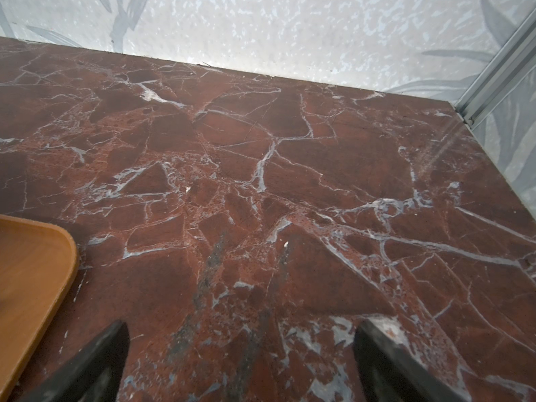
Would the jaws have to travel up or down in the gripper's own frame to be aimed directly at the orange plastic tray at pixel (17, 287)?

Down

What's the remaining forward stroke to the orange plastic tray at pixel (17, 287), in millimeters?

Approx. 53 mm

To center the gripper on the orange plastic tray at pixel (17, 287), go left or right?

Left

